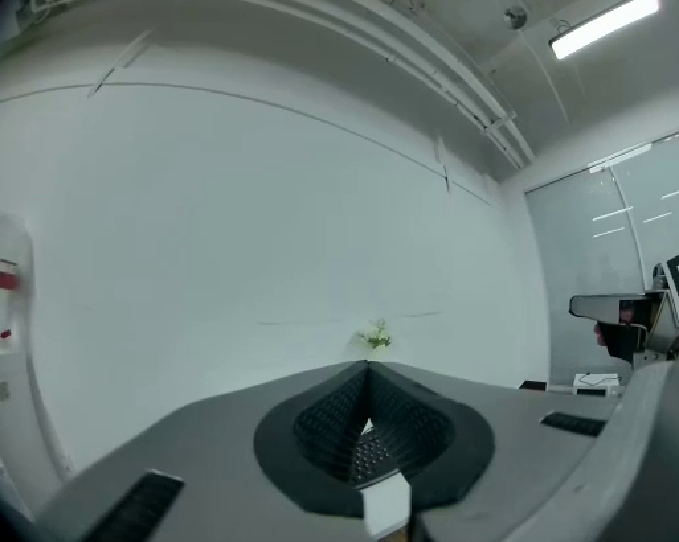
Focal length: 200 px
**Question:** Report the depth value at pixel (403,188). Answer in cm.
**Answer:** Estimated at 121.7 centimeters.

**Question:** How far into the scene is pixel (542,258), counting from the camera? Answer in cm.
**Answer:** Depth: 164.1 centimeters.

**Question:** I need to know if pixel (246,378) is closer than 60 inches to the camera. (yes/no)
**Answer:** yes

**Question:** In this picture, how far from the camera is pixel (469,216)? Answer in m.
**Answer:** Pixel (469,216) sits about 1.539 meters away.

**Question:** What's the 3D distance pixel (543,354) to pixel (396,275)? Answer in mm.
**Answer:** Best guess: 2321 millimeters.

